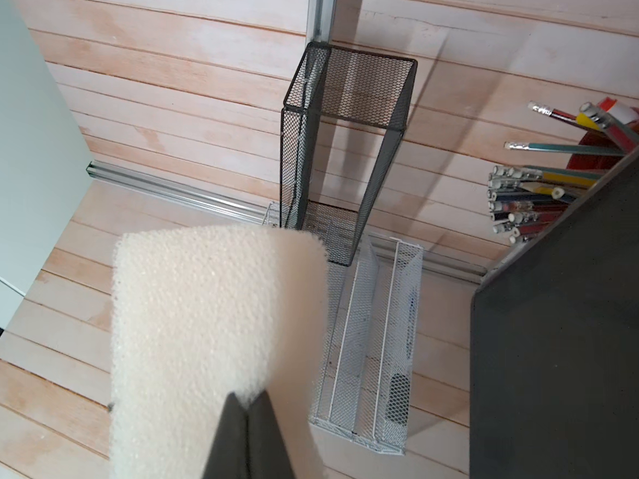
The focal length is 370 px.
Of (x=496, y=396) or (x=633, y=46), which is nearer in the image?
(x=496, y=396)

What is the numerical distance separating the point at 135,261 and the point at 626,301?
0.19 meters

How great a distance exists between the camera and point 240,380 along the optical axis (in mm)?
92

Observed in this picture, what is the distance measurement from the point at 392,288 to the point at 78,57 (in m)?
0.74

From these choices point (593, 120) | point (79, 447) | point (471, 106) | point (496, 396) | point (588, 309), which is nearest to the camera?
point (588, 309)

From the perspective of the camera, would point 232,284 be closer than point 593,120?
Yes

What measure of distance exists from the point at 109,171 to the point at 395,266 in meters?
0.74

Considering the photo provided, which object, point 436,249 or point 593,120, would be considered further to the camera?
point 436,249

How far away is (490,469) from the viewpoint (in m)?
0.25

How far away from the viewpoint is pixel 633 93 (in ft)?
1.59

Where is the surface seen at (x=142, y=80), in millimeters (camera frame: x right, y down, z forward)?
(-343, -288, 638)

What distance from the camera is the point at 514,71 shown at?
0.49m

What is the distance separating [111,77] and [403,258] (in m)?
0.68

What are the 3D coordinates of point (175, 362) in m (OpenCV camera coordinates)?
(-0.038, 0.030, 0.094)

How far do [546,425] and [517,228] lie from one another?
0.14 metres

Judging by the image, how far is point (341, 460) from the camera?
0.71 metres

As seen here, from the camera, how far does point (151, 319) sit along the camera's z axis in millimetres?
95

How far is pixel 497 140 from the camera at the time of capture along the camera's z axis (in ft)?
1.91

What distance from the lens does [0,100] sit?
580 mm

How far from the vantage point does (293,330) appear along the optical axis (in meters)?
0.10

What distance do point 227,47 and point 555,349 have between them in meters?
0.54

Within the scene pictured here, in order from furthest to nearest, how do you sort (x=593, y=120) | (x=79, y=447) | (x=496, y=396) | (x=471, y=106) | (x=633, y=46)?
(x=79, y=447) → (x=471, y=106) → (x=633, y=46) → (x=593, y=120) → (x=496, y=396)

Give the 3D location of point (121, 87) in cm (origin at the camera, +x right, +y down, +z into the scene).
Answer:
(-40.2, -28.9, 66.3)
